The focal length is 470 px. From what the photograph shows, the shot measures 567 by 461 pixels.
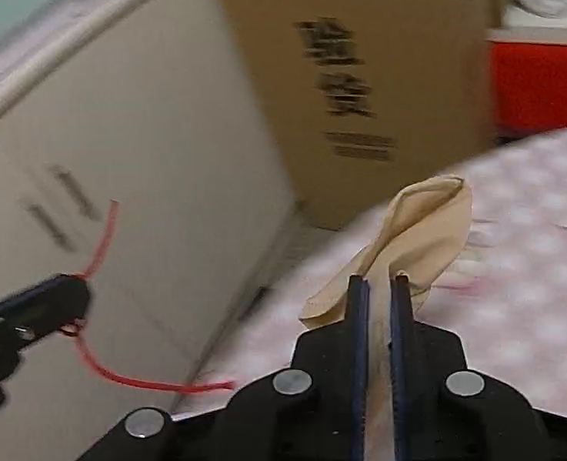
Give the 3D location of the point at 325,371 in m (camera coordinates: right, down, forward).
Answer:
(0.007, 0.028, 0.090)

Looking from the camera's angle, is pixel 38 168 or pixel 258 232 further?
pixel 258 232

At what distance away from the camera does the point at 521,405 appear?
0.229 feet

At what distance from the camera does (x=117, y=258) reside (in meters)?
0.817

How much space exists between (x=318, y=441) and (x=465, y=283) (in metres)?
0.183

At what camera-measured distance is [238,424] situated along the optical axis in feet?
0.244

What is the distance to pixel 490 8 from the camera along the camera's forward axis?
2.977 ft

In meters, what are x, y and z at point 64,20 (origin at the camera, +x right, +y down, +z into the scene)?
(-0.407, -0.349, 0.721)

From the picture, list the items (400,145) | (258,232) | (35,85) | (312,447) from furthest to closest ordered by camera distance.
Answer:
(258,232), (400,145), (35,85), (312,447)

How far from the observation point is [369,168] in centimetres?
101.5

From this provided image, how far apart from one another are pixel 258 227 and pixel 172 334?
344 mm

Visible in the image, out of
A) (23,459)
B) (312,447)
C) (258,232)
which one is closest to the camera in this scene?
(312,447)

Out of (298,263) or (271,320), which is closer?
(271,320)

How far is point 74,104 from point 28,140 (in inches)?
3.91

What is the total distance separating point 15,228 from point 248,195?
1.886 ft

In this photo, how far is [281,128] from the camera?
41.63 inches

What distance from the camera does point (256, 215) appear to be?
1139mm

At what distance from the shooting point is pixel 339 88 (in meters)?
0.883

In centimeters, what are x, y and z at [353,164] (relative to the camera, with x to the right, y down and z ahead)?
(15.3, -14.6, 103.0)

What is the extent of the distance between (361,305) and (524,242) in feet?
0.556

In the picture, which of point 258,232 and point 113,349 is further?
point 258,232

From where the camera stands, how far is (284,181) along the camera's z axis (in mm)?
1202

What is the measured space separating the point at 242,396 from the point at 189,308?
94.8 centimetres
